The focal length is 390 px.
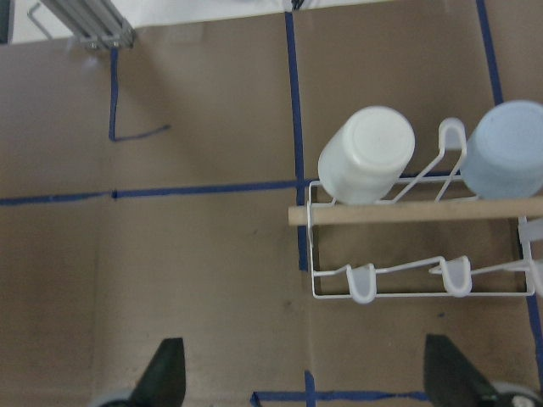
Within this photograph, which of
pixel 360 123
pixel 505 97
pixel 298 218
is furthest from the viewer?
pixel 505 97

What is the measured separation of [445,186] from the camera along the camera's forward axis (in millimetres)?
434

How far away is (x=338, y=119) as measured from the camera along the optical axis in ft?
1.572

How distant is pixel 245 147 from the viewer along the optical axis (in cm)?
48.7

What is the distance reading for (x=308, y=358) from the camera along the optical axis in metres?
0.431

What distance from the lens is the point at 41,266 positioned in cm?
49.0

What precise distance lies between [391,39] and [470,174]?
243 millimetres

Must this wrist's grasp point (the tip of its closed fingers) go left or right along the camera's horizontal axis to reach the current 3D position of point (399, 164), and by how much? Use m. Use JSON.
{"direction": "right", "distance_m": 0.084}

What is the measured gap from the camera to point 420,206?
0.274 metres

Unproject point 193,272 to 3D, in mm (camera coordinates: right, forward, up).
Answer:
(-97, 465, -85)

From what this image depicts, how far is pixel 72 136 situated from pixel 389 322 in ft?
1.504

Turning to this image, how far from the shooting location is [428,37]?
0.485m

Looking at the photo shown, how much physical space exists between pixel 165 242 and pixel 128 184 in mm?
91

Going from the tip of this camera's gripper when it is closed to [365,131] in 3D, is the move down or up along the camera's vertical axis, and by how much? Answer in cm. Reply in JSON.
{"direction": "up", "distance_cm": 11.4}

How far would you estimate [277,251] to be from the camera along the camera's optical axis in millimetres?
457

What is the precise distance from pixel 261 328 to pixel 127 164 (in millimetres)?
264

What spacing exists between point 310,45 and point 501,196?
0.988 ft

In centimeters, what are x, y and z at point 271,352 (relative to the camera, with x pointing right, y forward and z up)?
(-0.6, 43.7, -16.9)

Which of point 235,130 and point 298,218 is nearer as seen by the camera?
point 298,218

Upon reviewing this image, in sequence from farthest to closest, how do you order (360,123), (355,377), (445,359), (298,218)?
(355,377) > (360,123) > (298,218) > (445,359)

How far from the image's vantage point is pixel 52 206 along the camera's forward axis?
1.653 ft

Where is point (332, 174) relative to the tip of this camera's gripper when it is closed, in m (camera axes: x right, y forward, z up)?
(0.038, 0.180, 0.083)

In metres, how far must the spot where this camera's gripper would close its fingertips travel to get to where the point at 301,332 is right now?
0.291

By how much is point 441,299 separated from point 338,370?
136 mm

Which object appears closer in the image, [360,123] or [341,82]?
[360,123]

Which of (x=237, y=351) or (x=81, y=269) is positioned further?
(x=81, y=269)

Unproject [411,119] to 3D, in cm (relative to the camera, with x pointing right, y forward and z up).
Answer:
(16.2, 46.7, 9.7)
